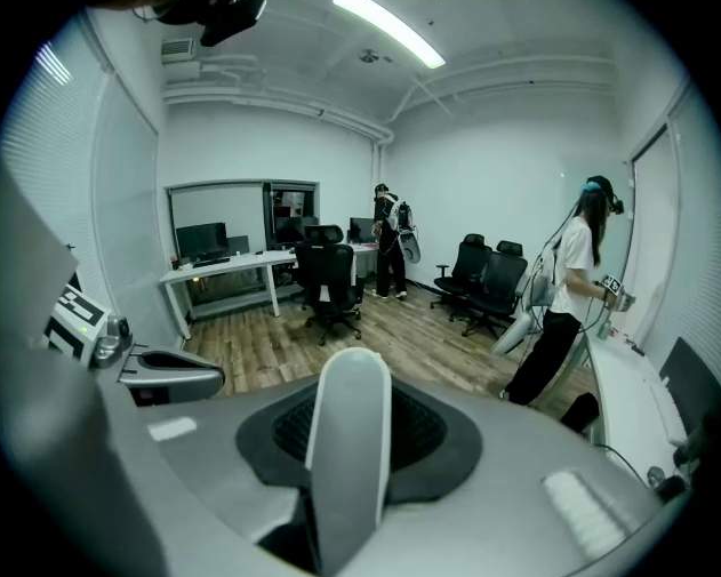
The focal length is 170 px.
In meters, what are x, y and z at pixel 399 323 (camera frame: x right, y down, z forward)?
(0.488, 0.445, 2.114)

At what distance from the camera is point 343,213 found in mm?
2989

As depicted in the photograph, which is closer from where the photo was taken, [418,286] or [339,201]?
[339,201]

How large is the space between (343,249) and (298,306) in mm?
1486

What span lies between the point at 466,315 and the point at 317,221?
262.9 centimetres

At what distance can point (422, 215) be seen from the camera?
9.369 ft

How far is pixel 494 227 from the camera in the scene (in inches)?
78.11

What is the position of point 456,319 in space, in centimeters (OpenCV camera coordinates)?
(134.1, 43.1, 221.7)

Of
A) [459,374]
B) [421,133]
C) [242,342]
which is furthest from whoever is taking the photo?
[421,133]

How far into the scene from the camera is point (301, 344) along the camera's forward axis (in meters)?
1.699

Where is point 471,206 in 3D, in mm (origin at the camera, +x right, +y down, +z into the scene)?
(1637, -1218, 2161)

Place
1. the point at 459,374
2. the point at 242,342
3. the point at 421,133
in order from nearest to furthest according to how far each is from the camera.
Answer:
the point at 459,374 → the point at 242,342 → the point at 421,133

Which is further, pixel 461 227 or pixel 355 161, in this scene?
pixel 355 161

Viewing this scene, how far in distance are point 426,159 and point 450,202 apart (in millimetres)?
907

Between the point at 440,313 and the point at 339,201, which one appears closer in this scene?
the point at 440,313

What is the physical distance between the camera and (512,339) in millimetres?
853

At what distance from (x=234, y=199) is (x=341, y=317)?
7.320 ft

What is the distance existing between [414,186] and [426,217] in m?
0.637

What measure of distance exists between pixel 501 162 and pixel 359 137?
7.901 feet

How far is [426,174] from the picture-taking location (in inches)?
100.38

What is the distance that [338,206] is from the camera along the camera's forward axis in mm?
2898

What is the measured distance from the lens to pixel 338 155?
2.551 m

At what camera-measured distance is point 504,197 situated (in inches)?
69.12
